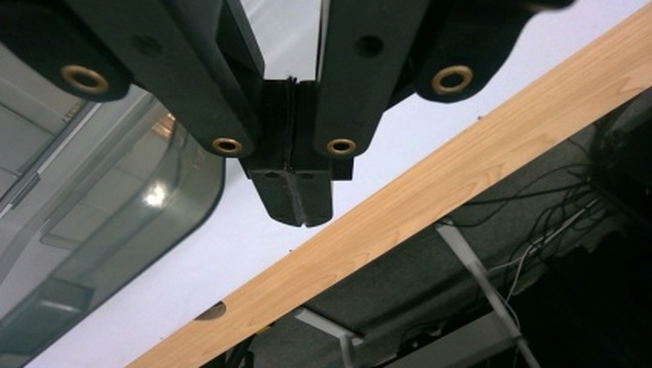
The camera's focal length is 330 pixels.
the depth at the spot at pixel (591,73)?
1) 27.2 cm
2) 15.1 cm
1
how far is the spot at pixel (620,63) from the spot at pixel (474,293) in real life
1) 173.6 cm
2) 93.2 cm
1
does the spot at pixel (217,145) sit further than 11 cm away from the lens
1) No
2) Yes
1
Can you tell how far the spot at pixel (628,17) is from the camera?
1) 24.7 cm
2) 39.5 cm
1
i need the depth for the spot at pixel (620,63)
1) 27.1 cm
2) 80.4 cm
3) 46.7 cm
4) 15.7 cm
1
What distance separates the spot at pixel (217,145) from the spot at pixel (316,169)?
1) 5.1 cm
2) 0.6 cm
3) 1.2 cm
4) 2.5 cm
4
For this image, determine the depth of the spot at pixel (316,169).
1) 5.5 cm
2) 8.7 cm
2
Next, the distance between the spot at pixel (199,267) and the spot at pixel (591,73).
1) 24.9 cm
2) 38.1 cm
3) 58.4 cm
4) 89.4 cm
2
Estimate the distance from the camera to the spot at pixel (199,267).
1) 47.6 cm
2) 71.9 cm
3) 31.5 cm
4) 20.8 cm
3
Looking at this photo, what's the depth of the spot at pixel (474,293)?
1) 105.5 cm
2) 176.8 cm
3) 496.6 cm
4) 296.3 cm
2
